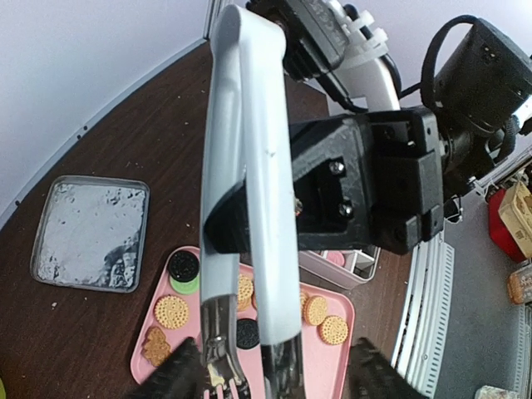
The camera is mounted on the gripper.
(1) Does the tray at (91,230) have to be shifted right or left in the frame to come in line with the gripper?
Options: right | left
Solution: right
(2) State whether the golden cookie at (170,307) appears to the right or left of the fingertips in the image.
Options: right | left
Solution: left
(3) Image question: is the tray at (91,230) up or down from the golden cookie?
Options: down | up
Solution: up
